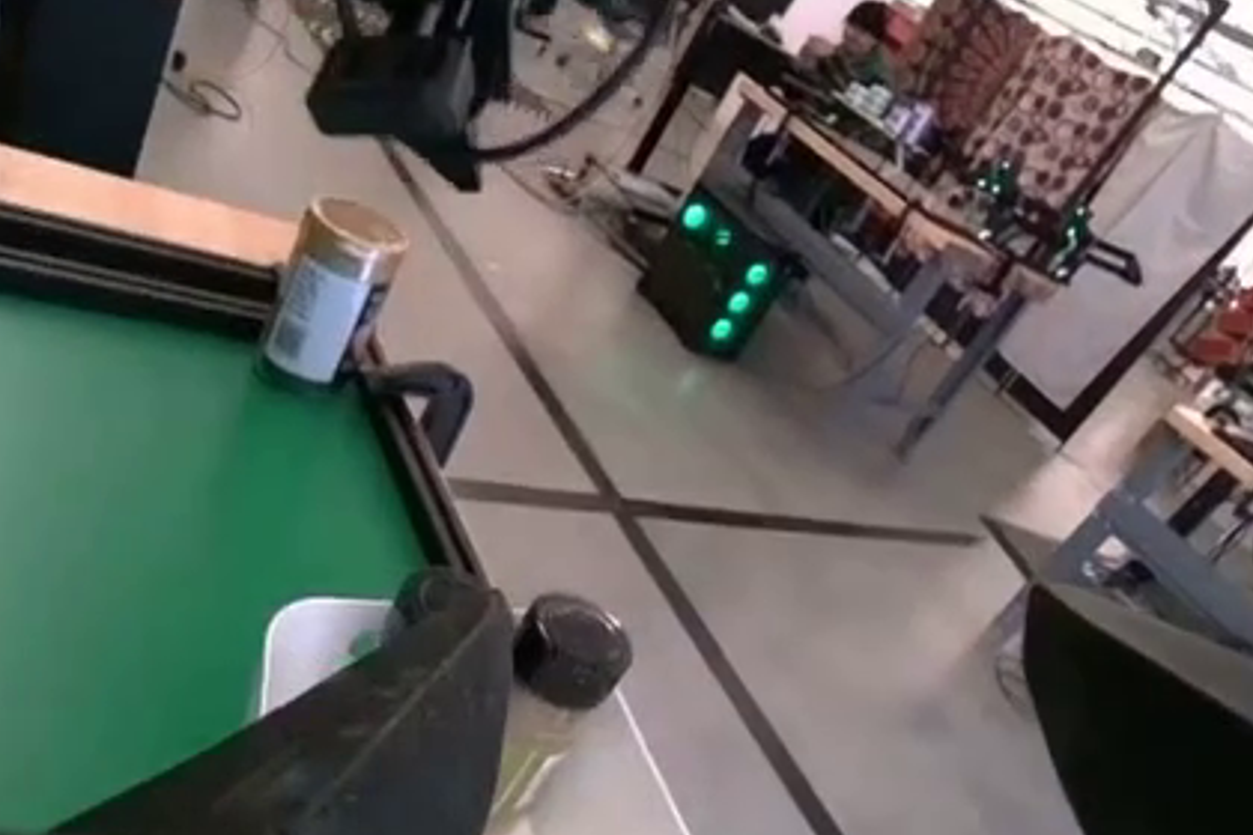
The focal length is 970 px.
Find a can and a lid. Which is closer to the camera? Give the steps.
Can: at (347, 254), depth ~ 55.1 cm
Lid: at (571, 642), depth ~ 36.3 cm
Depths: 36.3 < 55.1
Answer: lid
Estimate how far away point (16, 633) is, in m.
0.377
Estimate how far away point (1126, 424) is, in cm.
468.6
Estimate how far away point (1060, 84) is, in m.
3.585
